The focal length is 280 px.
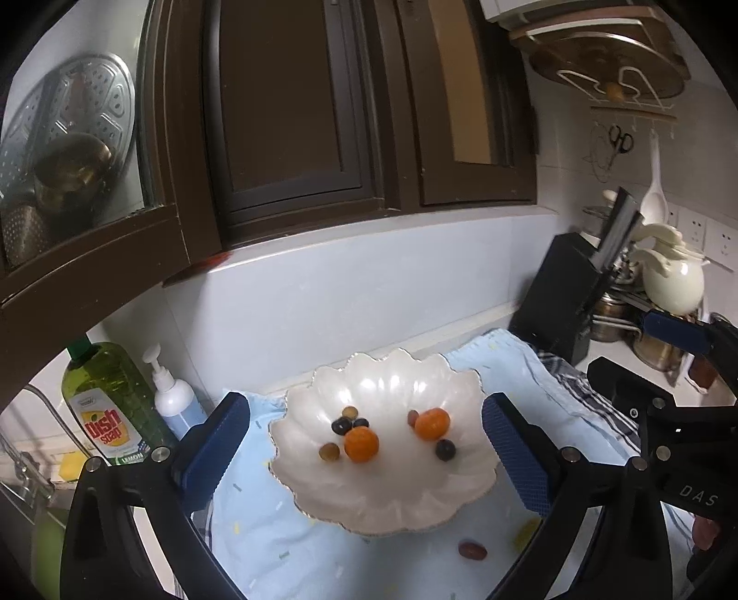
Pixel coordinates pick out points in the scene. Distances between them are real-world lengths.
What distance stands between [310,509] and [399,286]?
12.93 inches

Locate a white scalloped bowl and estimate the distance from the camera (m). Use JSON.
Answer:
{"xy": [392, 513], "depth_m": 0.245}

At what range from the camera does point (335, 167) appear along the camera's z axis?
465 mm

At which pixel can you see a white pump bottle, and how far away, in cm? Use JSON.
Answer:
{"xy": [173, 397], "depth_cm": 28.5}

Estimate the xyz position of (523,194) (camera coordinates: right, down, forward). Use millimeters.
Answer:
(372, -281, 551)

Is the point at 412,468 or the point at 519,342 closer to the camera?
the point at 412,468

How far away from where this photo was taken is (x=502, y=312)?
0.550 m

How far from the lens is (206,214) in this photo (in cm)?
28.6

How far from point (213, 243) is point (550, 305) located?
53.5cm

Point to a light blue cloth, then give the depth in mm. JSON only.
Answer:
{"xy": [277, 545], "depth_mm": 225}

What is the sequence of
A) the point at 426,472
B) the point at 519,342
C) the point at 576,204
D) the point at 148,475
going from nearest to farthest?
the point at 148,475
the point at 426,472
the point at 519,342
the point at 576,204

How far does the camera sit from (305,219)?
44.4 centimetres

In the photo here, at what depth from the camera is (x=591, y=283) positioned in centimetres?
33.6

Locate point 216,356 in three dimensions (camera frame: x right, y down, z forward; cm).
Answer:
(-20.9, 6.0, 35.6)

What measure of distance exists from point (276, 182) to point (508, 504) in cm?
58.3

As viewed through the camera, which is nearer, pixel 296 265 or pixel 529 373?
pixel 296 265

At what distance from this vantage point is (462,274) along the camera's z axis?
47.5cm

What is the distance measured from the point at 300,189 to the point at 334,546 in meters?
0.527

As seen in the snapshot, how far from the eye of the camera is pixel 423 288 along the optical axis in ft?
1.478

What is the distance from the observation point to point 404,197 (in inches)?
17.65

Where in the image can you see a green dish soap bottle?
(109, 406)

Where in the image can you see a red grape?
(472,550)
